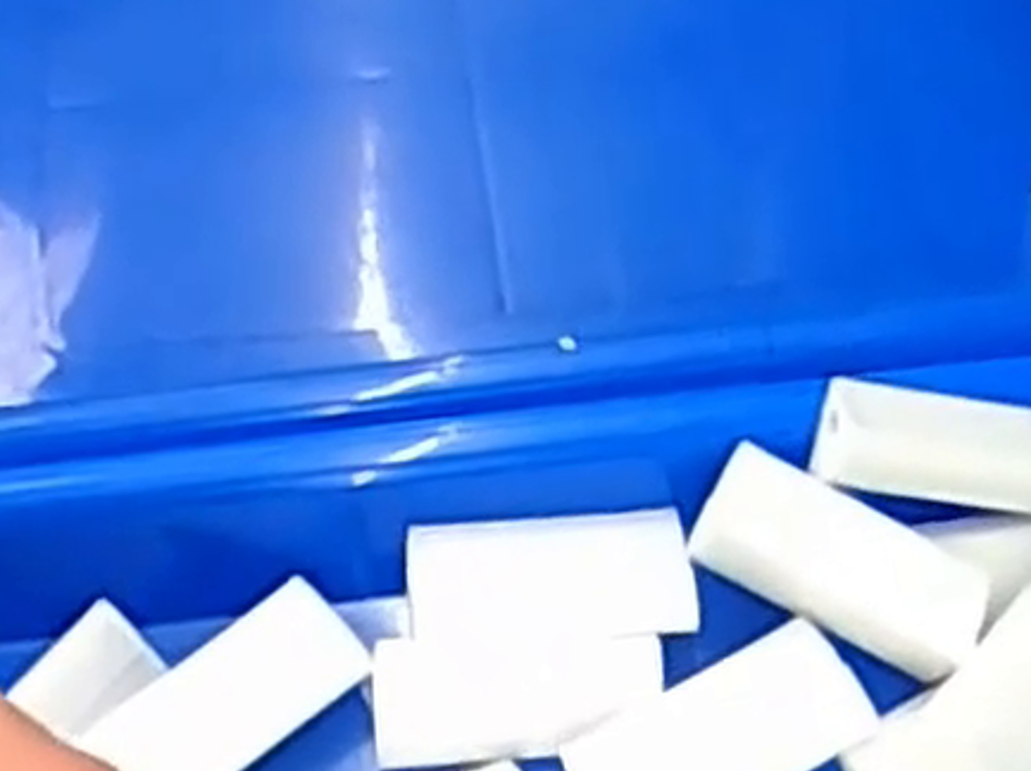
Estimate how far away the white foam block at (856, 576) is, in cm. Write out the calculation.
Endpoints: (708, 495), (978, 640)
True size ≈ 4.9 cm
Size in pixels = √((978 - 708)² + (640 - 495)²) = 306 px
Focal length ≈ 1670 px
Distance = focal length · true size / size in pixels = 1670 · 4.9 / 306 = 26.7 cm
